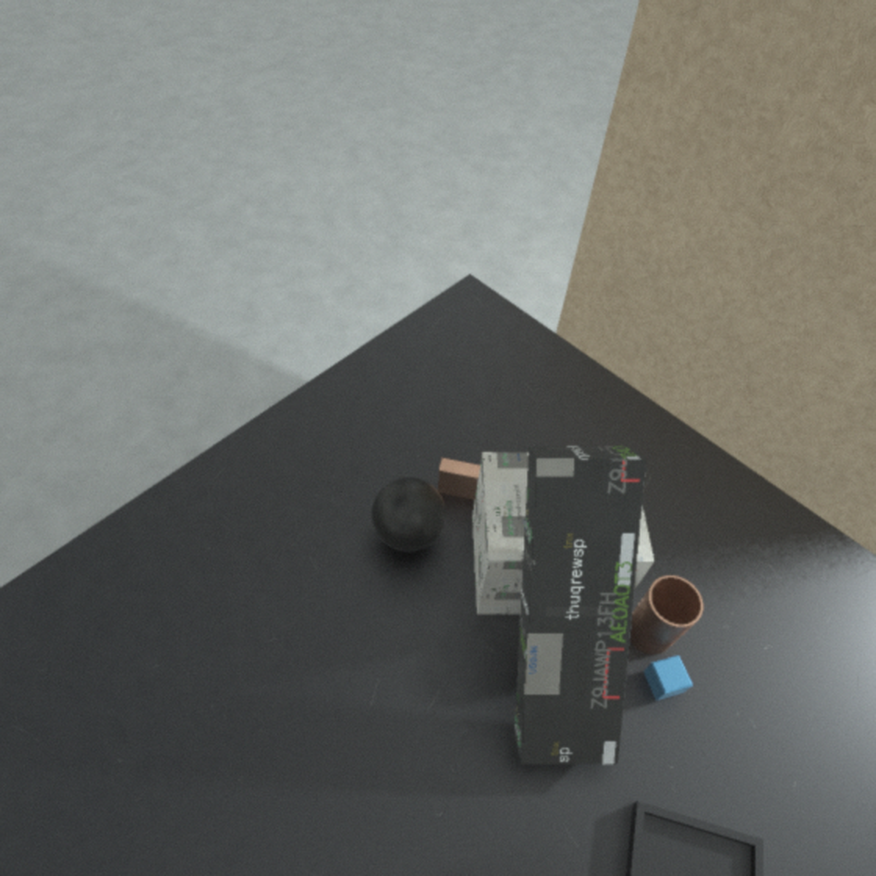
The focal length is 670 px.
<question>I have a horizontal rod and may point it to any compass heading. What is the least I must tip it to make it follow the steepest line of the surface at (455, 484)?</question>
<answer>Roughly 90°</answer>
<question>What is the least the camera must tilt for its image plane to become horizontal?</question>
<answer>Roughly 35°</answer>
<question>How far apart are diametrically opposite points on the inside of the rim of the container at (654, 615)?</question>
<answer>Roughly 3.9 centimeters</answer>
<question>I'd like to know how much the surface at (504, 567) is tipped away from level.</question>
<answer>Roughly 88°</answer>
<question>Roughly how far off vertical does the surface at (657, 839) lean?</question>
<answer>Roughly 90°</answer>
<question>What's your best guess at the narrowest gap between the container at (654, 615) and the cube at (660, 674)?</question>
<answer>Roughly 0.9 centimeters</answer>
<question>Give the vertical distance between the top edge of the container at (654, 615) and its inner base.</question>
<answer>Roughly 7.0 centimeters</answer>
